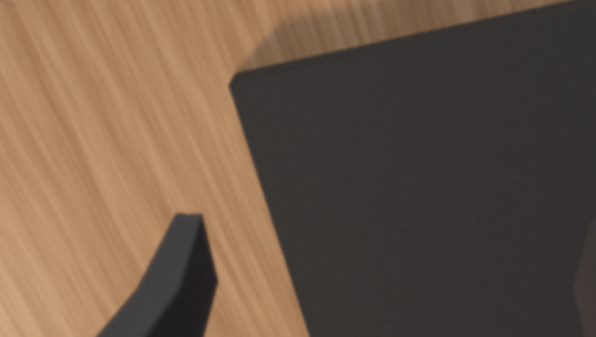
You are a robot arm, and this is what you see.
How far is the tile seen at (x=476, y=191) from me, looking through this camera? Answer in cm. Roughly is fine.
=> 17 centimetres
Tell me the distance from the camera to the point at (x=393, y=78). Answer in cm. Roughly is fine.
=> 16 centimetres
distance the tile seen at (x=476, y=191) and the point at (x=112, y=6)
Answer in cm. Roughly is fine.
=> 10 centimetres
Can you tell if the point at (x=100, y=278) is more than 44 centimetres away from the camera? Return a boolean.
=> false
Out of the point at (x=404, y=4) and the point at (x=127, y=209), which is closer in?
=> the point at (x=404, y=4)
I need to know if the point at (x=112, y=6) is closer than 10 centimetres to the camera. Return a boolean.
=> false
